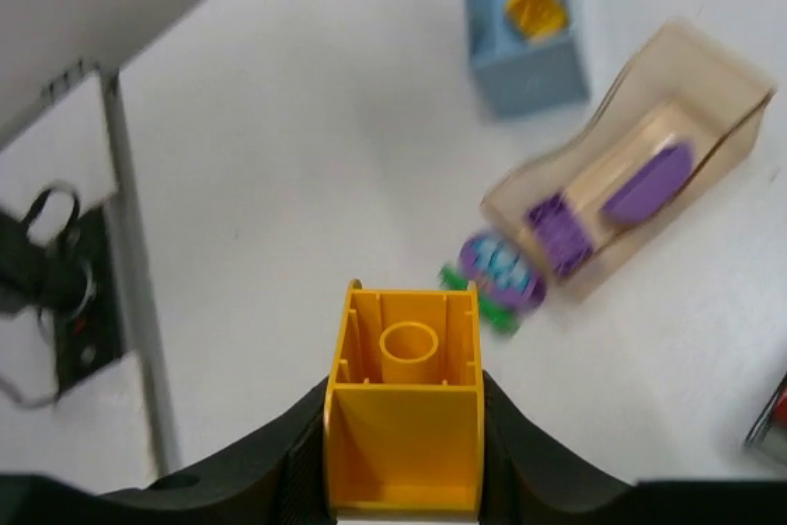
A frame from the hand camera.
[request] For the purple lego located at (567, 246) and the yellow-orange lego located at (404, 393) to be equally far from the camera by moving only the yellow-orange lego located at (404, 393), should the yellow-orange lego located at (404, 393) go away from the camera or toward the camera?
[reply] away from the camera
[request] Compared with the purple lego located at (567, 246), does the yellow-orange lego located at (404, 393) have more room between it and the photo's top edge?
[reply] yes
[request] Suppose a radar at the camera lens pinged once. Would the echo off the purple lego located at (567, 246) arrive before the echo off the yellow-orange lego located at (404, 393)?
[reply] no
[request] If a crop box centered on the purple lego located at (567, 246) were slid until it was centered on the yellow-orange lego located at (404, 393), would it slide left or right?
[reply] left
